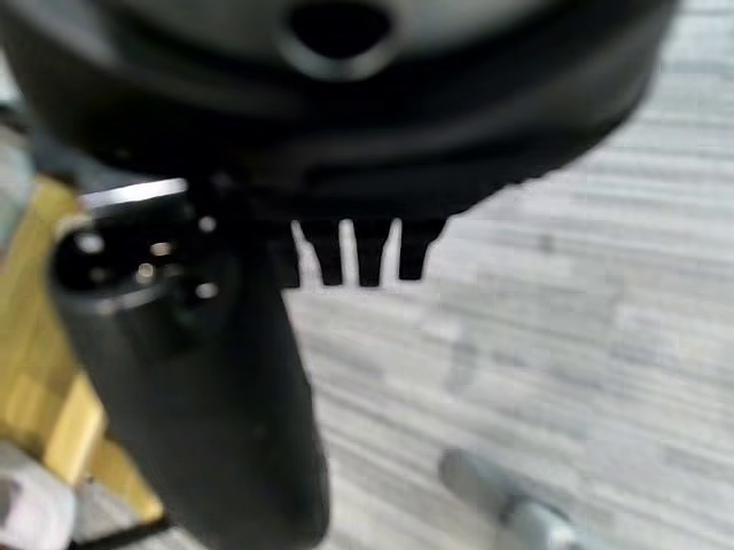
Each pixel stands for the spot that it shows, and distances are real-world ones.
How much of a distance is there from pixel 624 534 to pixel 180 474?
600mm

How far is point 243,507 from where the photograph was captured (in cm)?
7.1

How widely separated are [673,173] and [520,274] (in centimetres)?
27.3

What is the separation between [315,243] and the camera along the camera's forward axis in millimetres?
115

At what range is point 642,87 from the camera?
0.046 metres

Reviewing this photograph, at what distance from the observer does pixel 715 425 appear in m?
0.424

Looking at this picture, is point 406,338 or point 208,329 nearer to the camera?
point 208,329

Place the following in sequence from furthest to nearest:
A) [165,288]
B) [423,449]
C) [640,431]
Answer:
1. [423,449]
2. [640,431]
3. [165,288]

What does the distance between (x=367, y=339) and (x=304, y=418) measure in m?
0.593

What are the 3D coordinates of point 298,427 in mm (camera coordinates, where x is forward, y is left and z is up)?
(71, 14, -30)

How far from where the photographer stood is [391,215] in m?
0.067

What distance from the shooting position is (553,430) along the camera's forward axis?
0.501 m

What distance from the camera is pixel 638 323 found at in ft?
1.612

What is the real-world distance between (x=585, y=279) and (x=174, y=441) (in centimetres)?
61.4

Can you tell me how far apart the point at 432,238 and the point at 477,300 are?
503 mm

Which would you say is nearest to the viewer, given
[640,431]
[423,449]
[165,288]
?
[165,288]

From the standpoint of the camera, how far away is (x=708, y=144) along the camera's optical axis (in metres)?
0.511

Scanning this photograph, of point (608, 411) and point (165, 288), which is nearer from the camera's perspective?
point (165, 288)

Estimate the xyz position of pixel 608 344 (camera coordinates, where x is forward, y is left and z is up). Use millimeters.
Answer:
(499, -358, -86)

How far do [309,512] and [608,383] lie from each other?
0.550 meters

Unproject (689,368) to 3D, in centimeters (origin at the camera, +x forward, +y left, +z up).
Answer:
(45.2, -43.8, -11.1)

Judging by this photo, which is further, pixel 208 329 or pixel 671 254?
pixel 671 254

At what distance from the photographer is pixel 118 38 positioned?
1.34 inches
